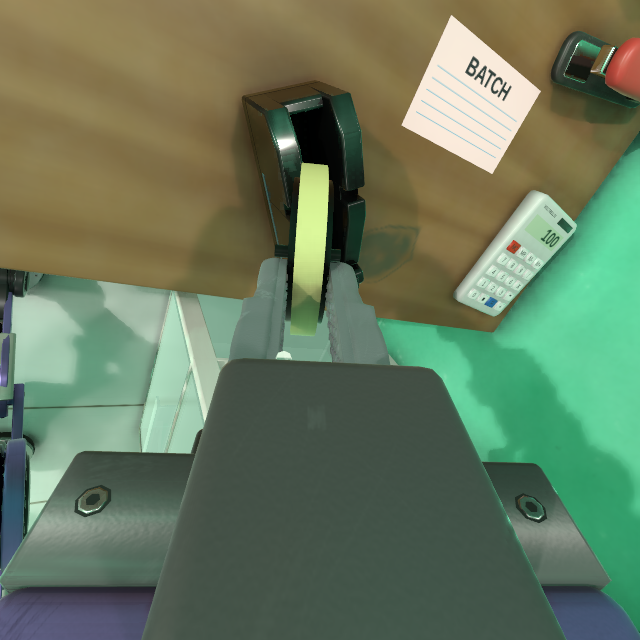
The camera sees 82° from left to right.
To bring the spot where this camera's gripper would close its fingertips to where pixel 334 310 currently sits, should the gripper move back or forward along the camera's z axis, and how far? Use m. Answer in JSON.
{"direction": "back", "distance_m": 0.035}

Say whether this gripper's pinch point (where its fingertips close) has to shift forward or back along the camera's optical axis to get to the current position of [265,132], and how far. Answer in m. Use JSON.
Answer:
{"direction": "forward", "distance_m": 0.049}

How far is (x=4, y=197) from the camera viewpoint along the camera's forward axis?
0.222 m

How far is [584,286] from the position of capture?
0.463 metres

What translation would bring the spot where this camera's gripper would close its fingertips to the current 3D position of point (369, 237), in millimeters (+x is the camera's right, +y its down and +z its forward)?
(53, -59, 183)

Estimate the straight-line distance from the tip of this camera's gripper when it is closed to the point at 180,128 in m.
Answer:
0.152

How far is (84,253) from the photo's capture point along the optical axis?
258 mm

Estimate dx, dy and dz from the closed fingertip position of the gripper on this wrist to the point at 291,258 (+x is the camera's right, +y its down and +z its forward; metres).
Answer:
(-0.006, -0.006, -0.013)

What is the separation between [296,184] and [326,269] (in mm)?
42

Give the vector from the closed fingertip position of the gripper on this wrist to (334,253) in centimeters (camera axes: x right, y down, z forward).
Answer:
(1.3, -1.4, 2.0)

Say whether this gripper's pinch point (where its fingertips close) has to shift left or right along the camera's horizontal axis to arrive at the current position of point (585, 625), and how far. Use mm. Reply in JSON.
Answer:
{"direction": "right", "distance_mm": 39}

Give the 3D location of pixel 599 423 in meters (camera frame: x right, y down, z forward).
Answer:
(0.332, 0.123, 0.437)

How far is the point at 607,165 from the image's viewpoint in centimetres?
43.3

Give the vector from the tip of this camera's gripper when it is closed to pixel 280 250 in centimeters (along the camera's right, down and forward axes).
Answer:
(-1.4, -1.6, 1.8)

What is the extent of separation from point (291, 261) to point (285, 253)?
1.30 inches

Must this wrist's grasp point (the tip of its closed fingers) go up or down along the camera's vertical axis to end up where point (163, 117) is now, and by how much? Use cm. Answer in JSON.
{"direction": "up", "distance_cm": 10.8}

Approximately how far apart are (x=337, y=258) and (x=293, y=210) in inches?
1.62

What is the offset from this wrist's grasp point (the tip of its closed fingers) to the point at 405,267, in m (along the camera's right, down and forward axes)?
(0.098, -0.037, 0.226)

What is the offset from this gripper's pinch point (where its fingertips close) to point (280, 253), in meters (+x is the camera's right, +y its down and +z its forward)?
(-0.014, -0.014, 0.018)

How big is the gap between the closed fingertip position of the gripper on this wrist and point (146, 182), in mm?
155
